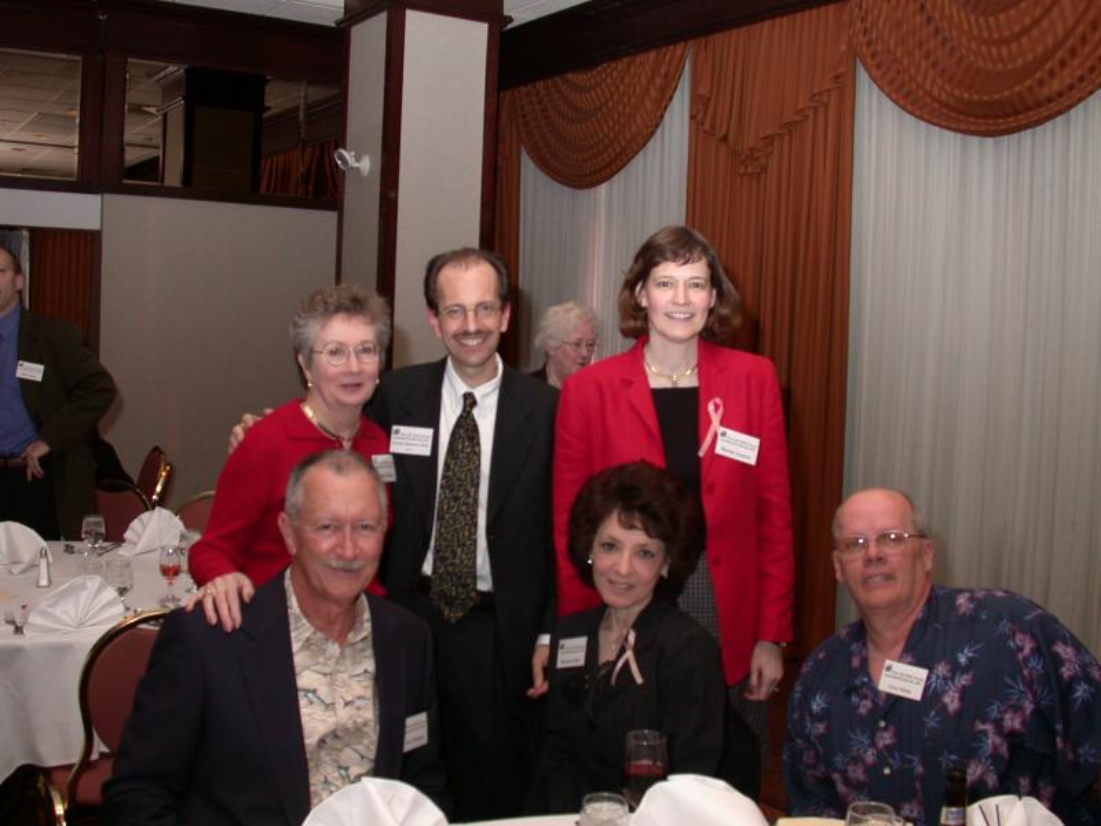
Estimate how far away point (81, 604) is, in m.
3.72
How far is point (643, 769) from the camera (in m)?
2.14
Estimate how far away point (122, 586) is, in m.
4.21
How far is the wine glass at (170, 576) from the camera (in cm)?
422.3
